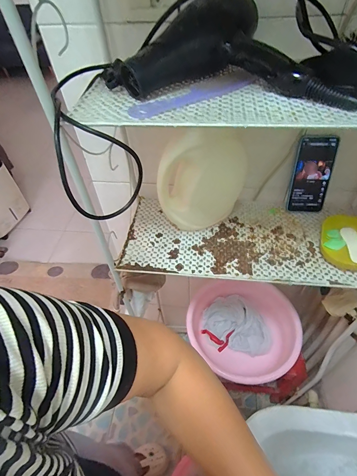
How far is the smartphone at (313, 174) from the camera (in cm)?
62.1
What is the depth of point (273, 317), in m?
0.859
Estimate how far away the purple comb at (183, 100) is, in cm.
37.8
